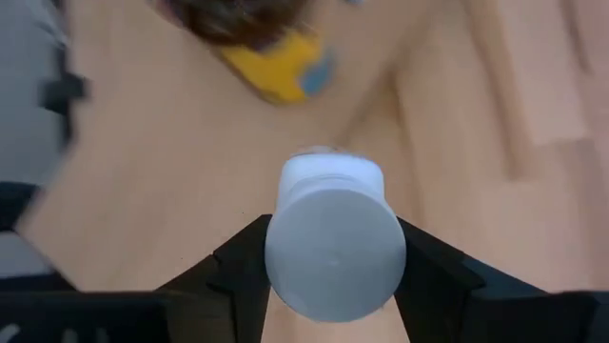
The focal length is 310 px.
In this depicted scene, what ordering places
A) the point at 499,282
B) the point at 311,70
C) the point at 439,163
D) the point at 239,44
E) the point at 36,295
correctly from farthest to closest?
the point at 439,163 → the point at 311,70 → the point at 239,44 → the point at 499,282 → the point at 36,295

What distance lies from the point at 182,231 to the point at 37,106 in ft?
0.814

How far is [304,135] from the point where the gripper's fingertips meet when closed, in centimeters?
13.7

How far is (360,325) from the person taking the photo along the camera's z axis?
26.1 centimetres

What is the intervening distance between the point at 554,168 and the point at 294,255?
0.858 feet

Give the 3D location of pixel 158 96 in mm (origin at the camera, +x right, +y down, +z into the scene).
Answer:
(-123, -65, 263)

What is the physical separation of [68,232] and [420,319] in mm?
302

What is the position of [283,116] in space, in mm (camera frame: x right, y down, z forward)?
(-15, -44, 240)

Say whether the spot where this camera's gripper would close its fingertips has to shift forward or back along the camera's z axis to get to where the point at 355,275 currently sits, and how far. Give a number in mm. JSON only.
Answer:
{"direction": "back", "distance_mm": 27}

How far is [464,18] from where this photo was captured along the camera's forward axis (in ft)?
0.870

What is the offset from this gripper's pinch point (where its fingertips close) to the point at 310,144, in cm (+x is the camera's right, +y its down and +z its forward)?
(-0.4, -4.1, 12.7)

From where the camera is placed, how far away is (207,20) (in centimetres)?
14.1

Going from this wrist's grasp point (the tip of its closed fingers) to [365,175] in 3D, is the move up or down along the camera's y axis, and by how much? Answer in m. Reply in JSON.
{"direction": "up", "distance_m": 0.018}

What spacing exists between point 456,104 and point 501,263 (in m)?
0.135

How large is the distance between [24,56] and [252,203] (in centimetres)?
33.7

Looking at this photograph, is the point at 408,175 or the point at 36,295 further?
the point at 408,175

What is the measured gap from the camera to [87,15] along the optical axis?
1.111 ft

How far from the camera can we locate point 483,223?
0.250 meters

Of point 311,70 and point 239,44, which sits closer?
point 239,44

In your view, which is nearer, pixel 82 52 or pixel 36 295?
pixel 36 295

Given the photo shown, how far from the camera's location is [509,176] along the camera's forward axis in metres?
0.249

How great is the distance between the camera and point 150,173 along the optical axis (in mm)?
258

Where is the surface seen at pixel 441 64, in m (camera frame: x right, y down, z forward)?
(0.120, -0.094, 0.266)

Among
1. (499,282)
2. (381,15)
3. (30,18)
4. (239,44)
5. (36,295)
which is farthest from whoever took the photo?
(30,18)

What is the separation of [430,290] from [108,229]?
272 millimetres

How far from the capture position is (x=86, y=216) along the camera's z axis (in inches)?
10.51

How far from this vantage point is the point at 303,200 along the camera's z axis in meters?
0.079
